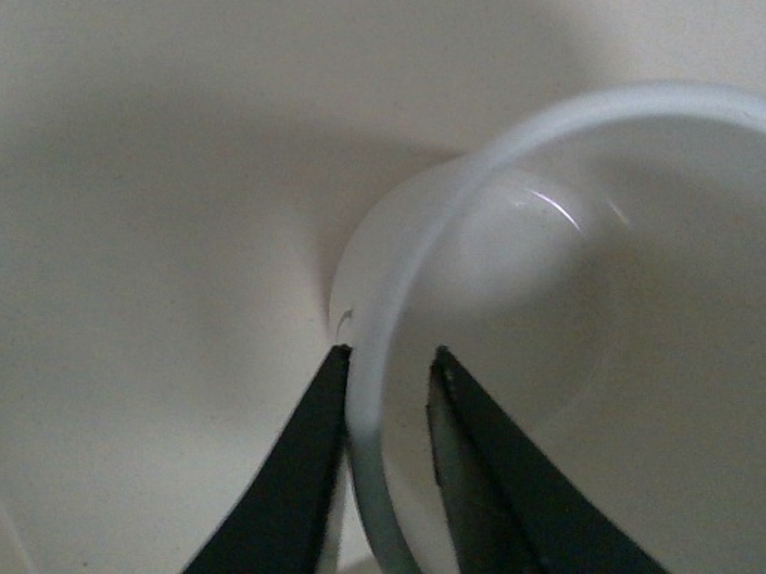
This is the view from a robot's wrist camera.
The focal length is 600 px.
What does the arm have to do, in the gripper's frame, to bring its fingertips to the plate seen at (103, 157)?
Answer:
left by 2.7 inches, up by 0.2 inches, forward by 2.7 inches
What lateral correction lines the TCP up with the mug seen at (564, 307)?
Answer:
right by 2.3 inches
If the end effector travels 5 inches straight along where it's pointed, does it stop short of the mug seen at (564, 307)?
Answer:
no
